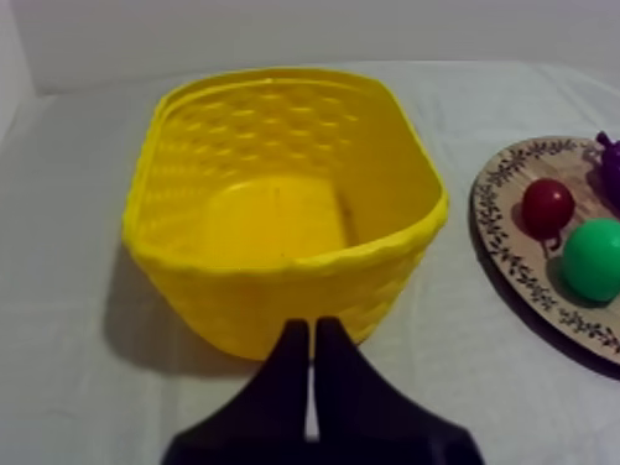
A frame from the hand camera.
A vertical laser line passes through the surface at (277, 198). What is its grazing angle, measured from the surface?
88°
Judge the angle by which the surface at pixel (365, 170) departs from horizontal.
75°
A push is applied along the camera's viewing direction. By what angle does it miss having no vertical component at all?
44°
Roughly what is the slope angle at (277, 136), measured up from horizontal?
82°
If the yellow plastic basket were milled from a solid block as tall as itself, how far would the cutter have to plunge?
11.2 centimetres
